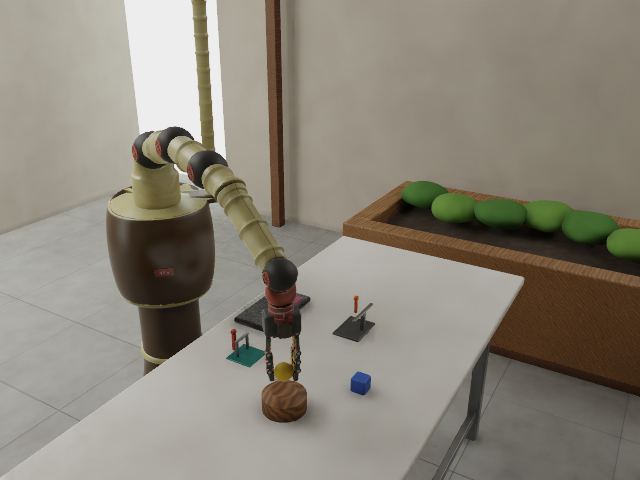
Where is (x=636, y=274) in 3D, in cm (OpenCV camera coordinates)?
(154.7, 16.9, 293.5)

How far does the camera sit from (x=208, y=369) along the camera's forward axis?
1.755 m

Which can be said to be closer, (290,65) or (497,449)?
(497,449)

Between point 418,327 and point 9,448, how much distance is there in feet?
5.859

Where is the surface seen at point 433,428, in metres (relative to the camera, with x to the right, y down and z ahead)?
(0.290, 0.482, 1.536)

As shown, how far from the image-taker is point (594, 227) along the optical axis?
10.035ft

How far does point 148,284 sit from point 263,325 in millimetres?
705

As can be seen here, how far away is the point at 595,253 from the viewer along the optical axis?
124.41 inches

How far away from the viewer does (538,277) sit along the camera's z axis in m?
2.866

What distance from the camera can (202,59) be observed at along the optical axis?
1975 mm

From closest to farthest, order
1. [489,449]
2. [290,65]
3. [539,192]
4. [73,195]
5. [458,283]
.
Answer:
[458,283]
[489,449]
[539,192]
[290,65]
[73,195]

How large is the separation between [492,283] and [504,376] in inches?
35.31

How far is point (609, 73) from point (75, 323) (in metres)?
3.297

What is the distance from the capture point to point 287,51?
14.183 feet

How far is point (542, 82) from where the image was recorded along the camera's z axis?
138.73 inches

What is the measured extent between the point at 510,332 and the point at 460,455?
812mm

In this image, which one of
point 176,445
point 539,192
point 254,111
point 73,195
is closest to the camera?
point 176,445

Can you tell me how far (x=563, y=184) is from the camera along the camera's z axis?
3.661 metres

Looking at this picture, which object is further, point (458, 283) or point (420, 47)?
point (420, 47)

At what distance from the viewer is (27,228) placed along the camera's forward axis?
468.1 cm

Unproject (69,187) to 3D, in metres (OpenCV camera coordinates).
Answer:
(-2.088, -0.438, 5.007)

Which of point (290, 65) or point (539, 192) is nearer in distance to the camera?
point (539, 192)

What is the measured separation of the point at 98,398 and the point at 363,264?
1.412 meters
